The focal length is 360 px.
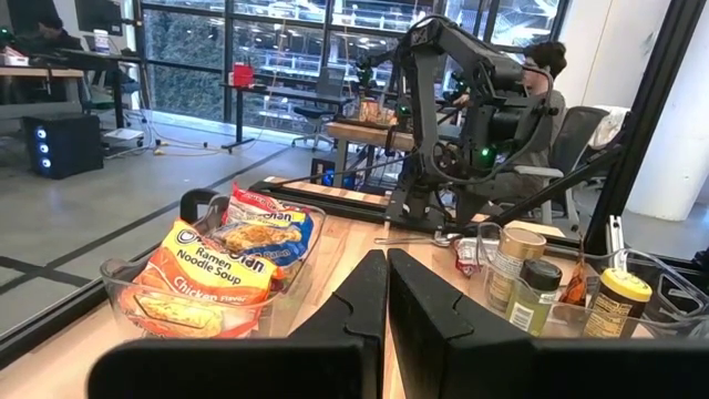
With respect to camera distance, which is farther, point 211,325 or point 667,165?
point 667,165

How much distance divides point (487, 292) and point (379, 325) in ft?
1.710

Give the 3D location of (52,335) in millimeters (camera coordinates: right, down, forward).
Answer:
(-323, 140, 376)

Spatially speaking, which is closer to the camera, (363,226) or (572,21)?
(363,226)

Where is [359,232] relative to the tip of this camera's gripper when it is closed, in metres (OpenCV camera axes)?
(-0.005, 0.040, 0.618)

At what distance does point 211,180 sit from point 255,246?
3136mm

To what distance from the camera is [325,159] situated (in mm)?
2696

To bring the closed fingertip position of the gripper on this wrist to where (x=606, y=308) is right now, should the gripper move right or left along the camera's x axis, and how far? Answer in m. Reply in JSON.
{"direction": "right", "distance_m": 0.282}

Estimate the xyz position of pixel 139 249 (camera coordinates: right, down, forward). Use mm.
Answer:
(-1267, 274, 2073)

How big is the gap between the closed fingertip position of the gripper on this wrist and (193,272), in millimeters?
298

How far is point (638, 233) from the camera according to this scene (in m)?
3.149

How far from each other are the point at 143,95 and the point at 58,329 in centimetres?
512.0

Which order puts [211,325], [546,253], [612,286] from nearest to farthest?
[211,325]
[612,286]
[546,253]

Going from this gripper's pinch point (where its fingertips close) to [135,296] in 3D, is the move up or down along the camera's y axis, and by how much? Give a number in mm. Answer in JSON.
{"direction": "down", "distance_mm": 68}

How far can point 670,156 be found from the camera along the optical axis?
3402 millimetres

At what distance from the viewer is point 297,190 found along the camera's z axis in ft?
2.823

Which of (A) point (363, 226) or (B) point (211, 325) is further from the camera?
(A) point (363, 226)

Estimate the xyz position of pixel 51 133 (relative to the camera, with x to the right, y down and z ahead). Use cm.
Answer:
(-238.3, -54.1, 276.9)

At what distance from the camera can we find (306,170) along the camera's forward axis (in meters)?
3.908

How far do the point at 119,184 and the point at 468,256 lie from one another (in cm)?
319.0

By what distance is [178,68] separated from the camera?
15.048 ft

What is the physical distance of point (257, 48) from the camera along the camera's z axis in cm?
434.5

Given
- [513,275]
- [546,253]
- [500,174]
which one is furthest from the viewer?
[546,253]

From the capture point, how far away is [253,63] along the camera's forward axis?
4392 millimetres

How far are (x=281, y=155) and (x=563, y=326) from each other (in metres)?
4.100

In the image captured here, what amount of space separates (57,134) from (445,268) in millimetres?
3402

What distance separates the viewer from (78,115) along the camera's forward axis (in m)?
3.007
